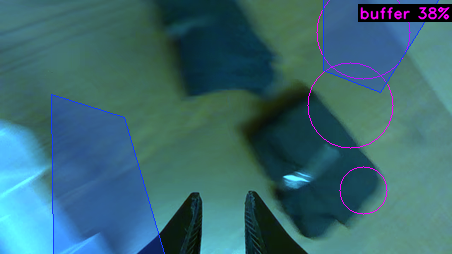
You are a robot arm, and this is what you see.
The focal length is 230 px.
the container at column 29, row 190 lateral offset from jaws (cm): left 24.0
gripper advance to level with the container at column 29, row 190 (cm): 14.7
